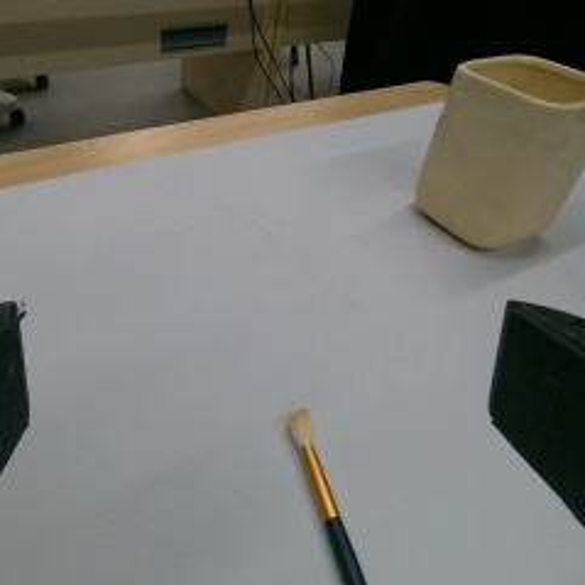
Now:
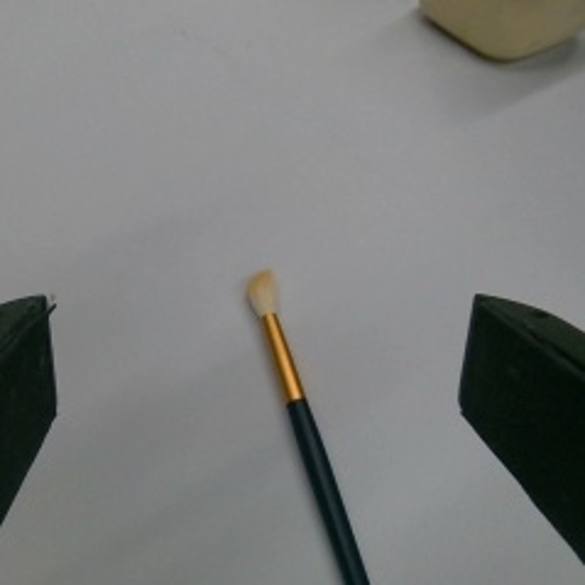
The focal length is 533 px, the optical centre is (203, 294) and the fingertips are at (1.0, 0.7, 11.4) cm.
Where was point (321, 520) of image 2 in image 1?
out of view
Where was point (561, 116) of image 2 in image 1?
[533, 296]
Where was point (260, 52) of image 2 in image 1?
[291, 229]
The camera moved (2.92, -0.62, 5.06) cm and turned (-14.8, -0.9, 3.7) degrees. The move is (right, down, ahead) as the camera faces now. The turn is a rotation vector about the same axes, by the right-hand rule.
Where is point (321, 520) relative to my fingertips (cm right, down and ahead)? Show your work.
Same point in image 1: out of view, so can't triangulate
Estimated depth ≈ 16.6 cm
Right of the camera = (x - centre x) × depth / focal length = (321 - 203) × 16.6 / 533 = 3.7 cm
Down from the camera = (y - centre y) × depth / focal length = (520 - 294) × 16.6 / 533 = 7.0 cm
From the fingertips = (right, down, depth) - fingertips = (3.7, 7.0, 16.6) - (1.0, 0.7, 11.4) = (2.7, 6.3, 5.2) cm
Between the fingers? no
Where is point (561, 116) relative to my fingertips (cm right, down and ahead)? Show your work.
Same point in image 1: (533, 296)
Lens distortion: small, but there's too little parallax to triangulate reliably
Estimated depth ≈ 27.6 cm
Right of the camera ≈ 18.8 cm
Down from the camera ≈ -9.3 cm
From the fingertips = (right, down, depth) - fingertips = (18.8, -9.3, 27.6) - (1.0, 0.7, 11.4) = (17.8, -10.0, 16.2) cm
Between the fingers? no
